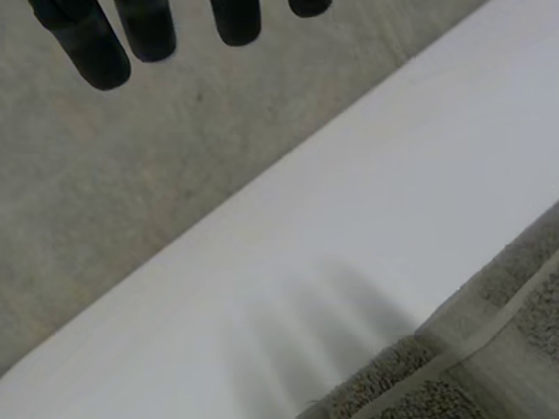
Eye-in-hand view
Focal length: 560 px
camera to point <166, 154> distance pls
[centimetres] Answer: About 56.2 cm
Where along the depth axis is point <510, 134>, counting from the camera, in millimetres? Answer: About 357 mm
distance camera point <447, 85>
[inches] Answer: About 19.1 in
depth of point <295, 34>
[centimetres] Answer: About 56.8 cm
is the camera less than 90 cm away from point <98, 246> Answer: Yes
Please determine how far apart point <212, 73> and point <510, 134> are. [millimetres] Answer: About 305 mm
